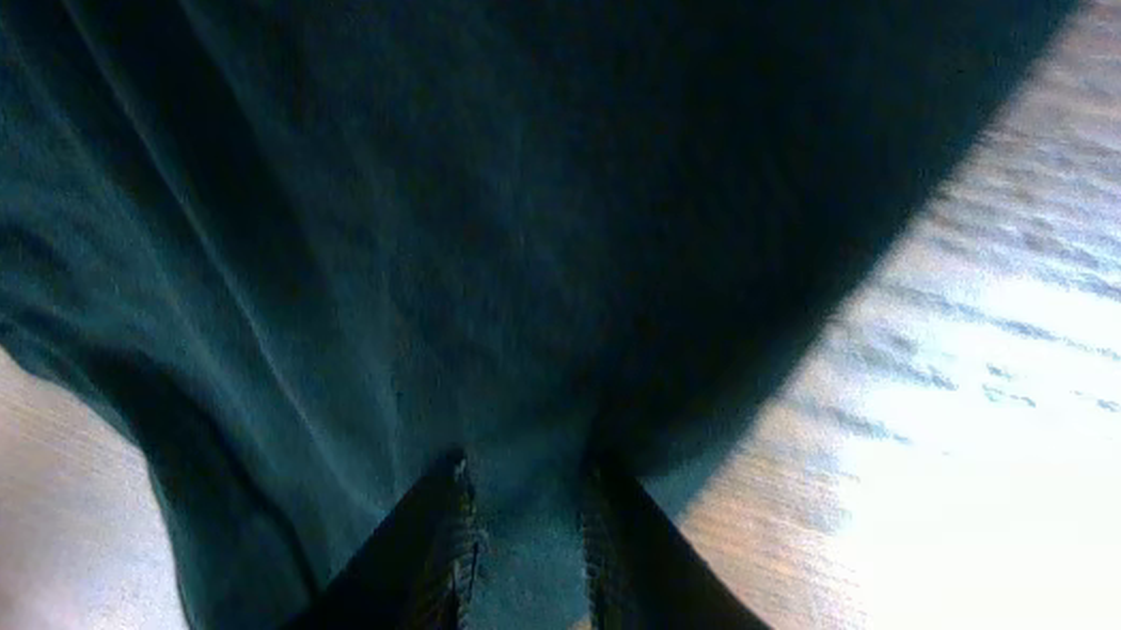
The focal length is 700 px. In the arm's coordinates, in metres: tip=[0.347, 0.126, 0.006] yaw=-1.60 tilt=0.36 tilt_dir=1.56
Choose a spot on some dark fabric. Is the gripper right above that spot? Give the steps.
Dark fabric: pixel (400, 161)
Where the gripper would land: (553, 441)
Offset right in the image ≈ -0.024 m
Offset up in the image ≈ 0.040 m
Image right, in the arm's axes = (cos(yaw), sin(yaw)) = (cos(-1.60), sin(-1.60)) = (-0.029, -1.000)
Image up, in the arm's axes = (-sin(yaw), cos(yaw)) = (1.000, -0.029)
Move = offset right × image right + offset up × image up = -0.024 × (-0.029, -1.000) + 0.040 × (1.000, -0.029) = (0.041, 0.023) m
Goal = tip + move = (0.347, 0.126) + (0.041, 0.023) = (0.388, 0.149) m
Length of the move = √(0.041² + 0.023²) = 0.047 m
Lined up (within 0.02 m)? 0.047 ≥ 0.02, so no
